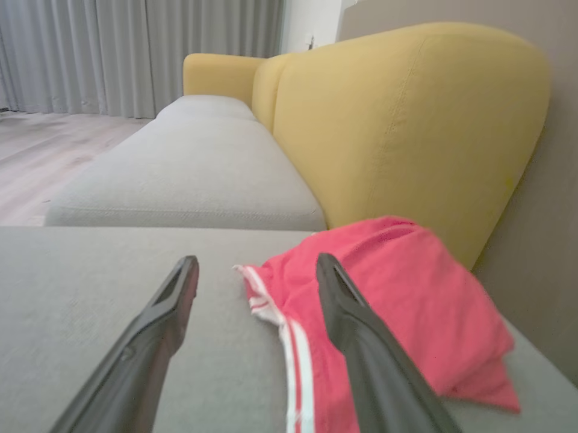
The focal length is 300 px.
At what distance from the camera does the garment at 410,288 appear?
Maybe 0.237m.
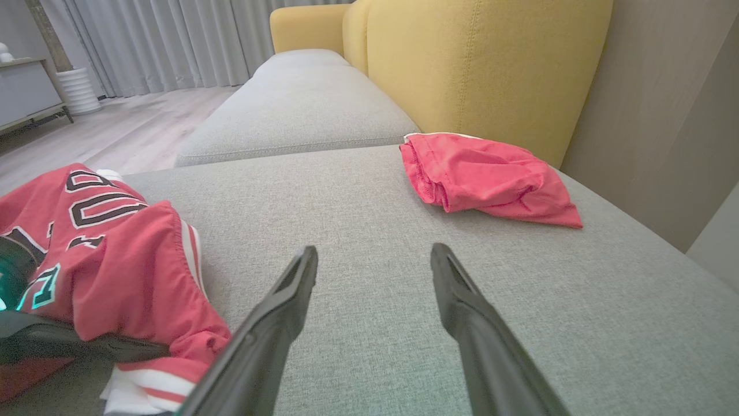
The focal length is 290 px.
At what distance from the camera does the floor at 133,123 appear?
Maybe 2.063m.
